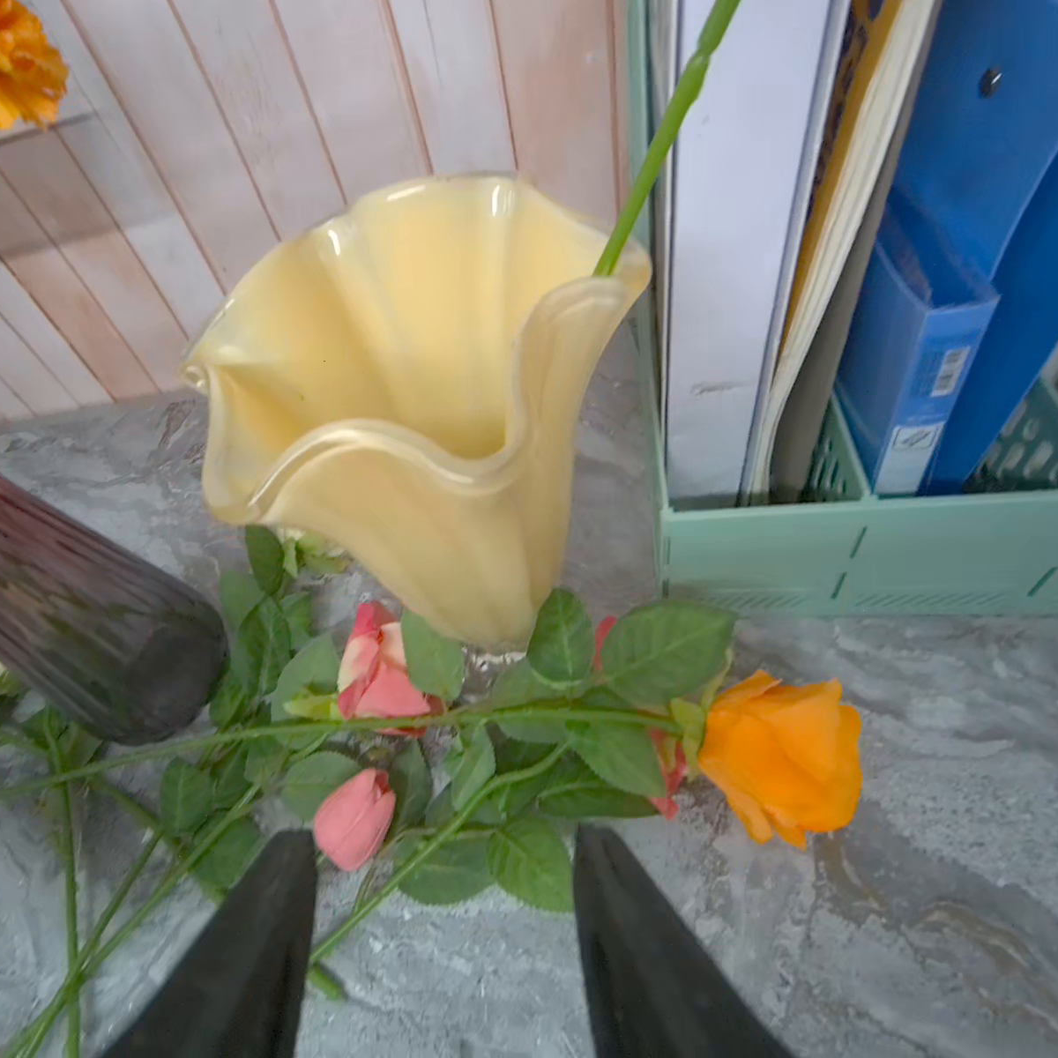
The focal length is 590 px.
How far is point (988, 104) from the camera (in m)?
0.193
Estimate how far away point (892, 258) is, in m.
0.217
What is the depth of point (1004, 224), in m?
0.195
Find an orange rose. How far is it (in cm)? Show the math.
Pixel: (778, 751)
Edge pixels: (771, 835), (791, 686)
Apparent span = √((791 - 771)² + (835 - 686)²) = 150 px
Actual span ≈ 6.0 cm
Distance = focal length × actual span / apparent span = 590 × 6.0 / 150 = 23.6 cm
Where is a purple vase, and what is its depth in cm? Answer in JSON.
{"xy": [91, 622], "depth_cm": 32.0}
